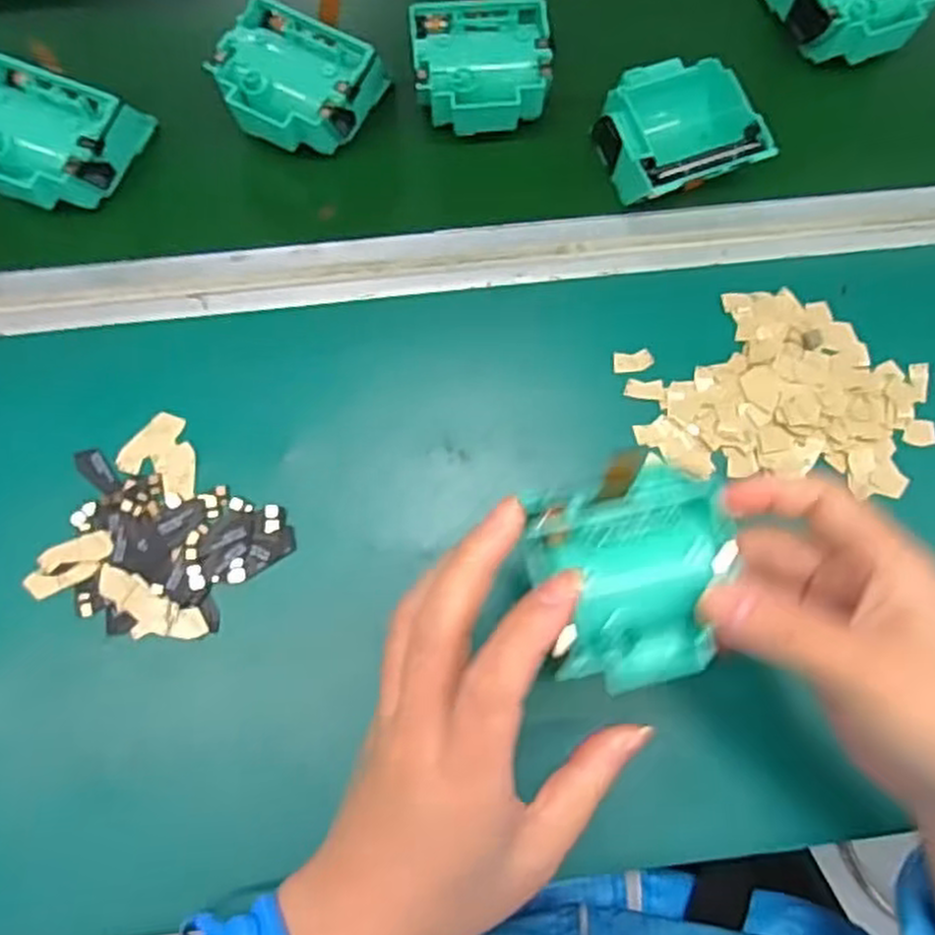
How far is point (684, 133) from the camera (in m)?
0.402
